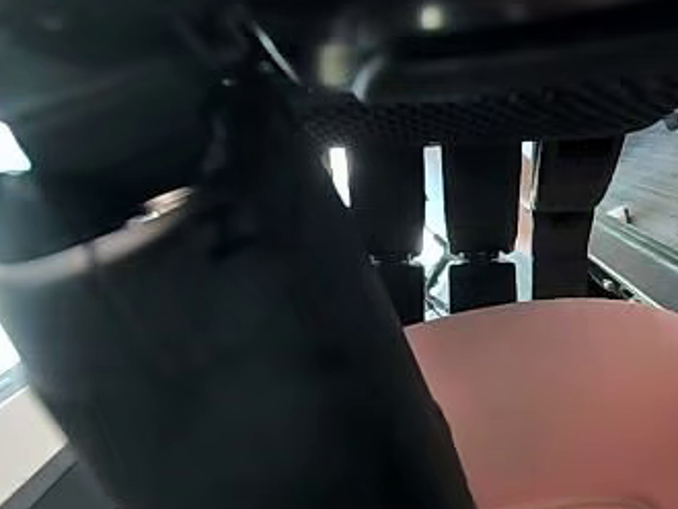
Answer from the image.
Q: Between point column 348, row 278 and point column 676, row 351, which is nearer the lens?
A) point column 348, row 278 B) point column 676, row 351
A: A) point column 348, row 278
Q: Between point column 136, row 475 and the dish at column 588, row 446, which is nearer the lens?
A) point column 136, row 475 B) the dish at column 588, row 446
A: A) point column 136, row 475
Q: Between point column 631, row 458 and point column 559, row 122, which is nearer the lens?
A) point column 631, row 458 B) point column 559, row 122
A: B) point column 559, row 122
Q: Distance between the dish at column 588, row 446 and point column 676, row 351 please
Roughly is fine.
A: 26 millimetres.
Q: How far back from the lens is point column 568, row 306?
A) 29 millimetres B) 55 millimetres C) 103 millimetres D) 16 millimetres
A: C) 103 millimetres
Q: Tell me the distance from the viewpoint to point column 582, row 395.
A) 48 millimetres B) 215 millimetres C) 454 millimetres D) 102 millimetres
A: D) 102 millimetres
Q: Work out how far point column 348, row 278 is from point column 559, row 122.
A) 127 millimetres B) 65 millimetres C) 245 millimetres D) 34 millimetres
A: D) 34 millimetres
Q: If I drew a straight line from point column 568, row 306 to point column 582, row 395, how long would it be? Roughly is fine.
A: 16 millimetres.
